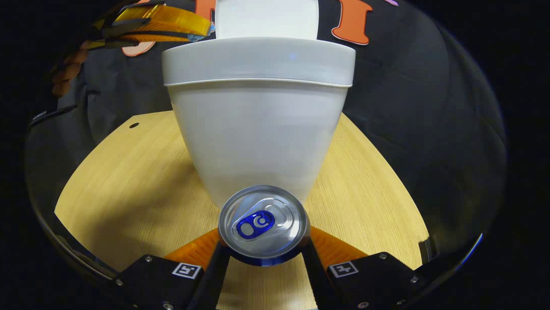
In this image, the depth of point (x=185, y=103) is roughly 4.8 inches.
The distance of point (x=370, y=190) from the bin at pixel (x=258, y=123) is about 11.2 inches.
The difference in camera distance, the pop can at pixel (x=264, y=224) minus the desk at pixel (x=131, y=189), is -4.3 inches.
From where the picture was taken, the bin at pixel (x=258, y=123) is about 5.3 inches away.
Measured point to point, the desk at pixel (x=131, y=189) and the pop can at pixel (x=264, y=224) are 11.5 inches apart.
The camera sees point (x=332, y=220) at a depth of 8.9 inches.
